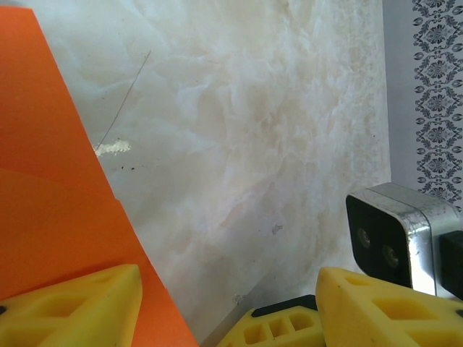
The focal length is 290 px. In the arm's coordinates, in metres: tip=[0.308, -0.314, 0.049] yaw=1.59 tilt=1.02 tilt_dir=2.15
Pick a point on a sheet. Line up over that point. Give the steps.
Sheet: pixel (51, 181)
Where the gripper would land: (161, 262)
Gap right in the image ≈ -0.041 m
Gap up in the image ≈ 0.032 m
Image right, in the arm's axes = (cos(yaw), sin(yaw)) = (cos(1.59), sin(1.59)) = (-0.019, 1.000)
Image up, in the arm's axes = (-sin(yaw), cos(yaw)) = (-1.000, -0.019)
Move = gap right × image right + gap up × image up = -0.041 × (-0.019, 1.000) + 0.032 × (-1.000, -0.019) = (-0.031, -0.042) m
Goal = tip + move = (0.308, -0.314) + (-0.031, -0.042) = (0.277, -0.356) m
Distance to move = √((-0.031)² + (-0.042)²) = 0.052 m
Already lined up (within 0.02 m)? 0.052 ≥ 0.02, so no
